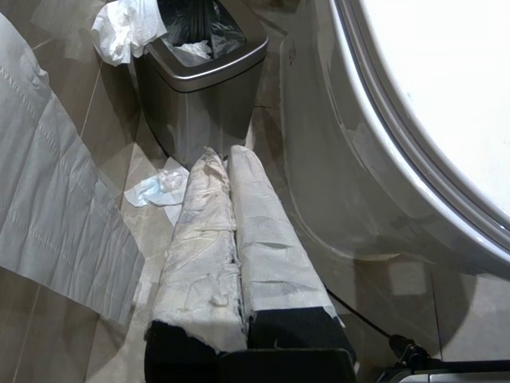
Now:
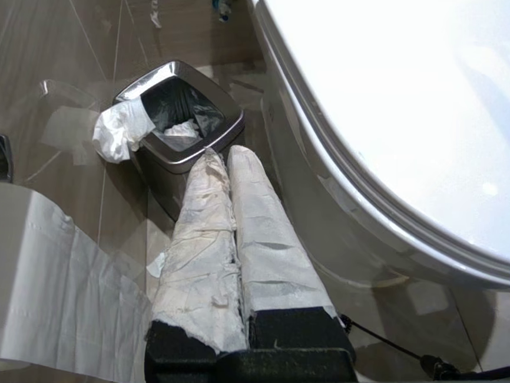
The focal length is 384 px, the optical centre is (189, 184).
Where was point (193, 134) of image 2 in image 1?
[204, 56]
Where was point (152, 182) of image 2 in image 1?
[148, 105]
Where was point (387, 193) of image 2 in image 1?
[431, 147]
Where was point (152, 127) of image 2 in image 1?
[162, 32]
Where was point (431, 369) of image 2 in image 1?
[402, 350]
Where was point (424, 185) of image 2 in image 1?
[476, 146]
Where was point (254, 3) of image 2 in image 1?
out of view
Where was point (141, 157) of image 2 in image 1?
[142, 69]
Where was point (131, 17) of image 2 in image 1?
out of view
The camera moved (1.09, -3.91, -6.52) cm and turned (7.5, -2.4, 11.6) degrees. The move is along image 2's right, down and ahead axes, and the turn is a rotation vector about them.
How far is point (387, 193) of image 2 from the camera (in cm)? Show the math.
In image 1: (431, 147)
Lens distortion: small
Without the rotation = (431, 147) rotated by (-7.5, 2.4, -11.6) degrees = (443, 147)
Parallax in x = 443 - 387 = 56 px
Pixels from centre = 443 - 189 = 254 px
Depth = (focal length · move right - pixels from centre · move ahead) / parallax = (384 · 1.09 - 254 · (-6.52)) / 56 = (418.56 - (-1656.08)) / 56 = 2074.64 / 56 = 37.0 cm
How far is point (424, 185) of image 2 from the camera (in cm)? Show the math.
In image 1: (476, 146)
Lens distortion: small
Without the rotation = (476, 146) rotated by (-7.5, 2.4, -11.6) degrees = (489, 136)
Parallax in x = 489 - 424 = 65 px
Pixels from centre = 489 - 189 = 300 px
Depth = (focal length · move right - pixels from centre · move ahead) / parallax = (384 · 1.09 - 300 · (-6.52)) / 65 = (418.56 - (-1956)) / 65 = 2374.56 / 65 = 36.5 cm
